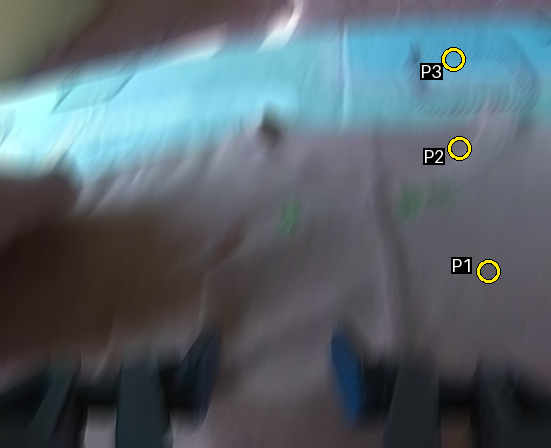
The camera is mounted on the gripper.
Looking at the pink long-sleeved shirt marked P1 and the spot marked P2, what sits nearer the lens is the pink long-sleeved shirt marked P1.
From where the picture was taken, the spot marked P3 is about 371 mm away.
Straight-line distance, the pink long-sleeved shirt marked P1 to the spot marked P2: 103 mm.
